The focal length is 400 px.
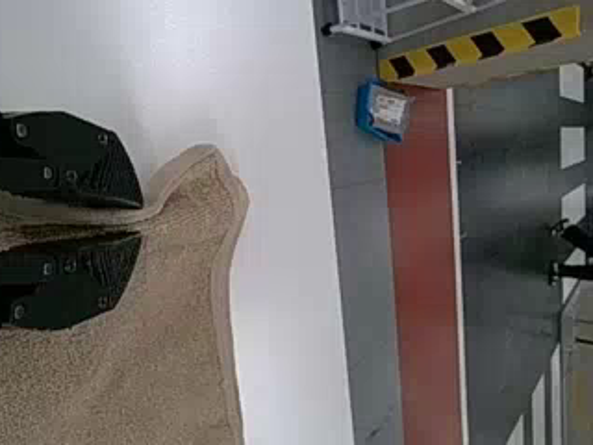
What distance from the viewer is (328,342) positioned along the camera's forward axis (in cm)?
39.3

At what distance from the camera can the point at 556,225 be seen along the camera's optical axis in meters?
5.312

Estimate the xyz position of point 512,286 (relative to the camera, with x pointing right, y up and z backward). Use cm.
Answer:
(202.9, -60.3, -387.3)

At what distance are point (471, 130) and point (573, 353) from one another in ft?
15.118

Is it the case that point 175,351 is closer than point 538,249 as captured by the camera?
Yes

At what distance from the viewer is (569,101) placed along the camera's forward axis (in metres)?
5.840

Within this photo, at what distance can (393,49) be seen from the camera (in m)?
1.896

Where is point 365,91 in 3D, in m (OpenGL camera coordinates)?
(0.310, 0.589, -1.822)

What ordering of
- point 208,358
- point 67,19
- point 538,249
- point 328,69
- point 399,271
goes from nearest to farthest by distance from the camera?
point 67,19 → point 208,358 → point 328,69 → point 399,271 → point 538,249

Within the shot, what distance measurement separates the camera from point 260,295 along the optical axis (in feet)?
1.062

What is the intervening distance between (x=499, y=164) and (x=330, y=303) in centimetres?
360.1

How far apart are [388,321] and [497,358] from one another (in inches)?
78.28

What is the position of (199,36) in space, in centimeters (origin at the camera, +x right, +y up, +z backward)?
(-6.7, 12.9, -27.2)

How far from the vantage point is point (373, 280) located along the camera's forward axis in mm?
2032

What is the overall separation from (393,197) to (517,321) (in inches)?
106.77

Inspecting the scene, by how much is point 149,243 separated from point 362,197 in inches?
68.80

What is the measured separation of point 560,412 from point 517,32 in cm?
564.1

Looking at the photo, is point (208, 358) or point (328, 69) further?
point (328, 69)

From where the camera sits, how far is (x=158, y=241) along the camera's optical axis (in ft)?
0.823

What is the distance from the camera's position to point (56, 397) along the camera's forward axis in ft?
0.695

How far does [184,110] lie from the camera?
10.47 inches

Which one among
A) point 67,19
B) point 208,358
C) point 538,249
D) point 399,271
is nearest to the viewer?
point 67,19
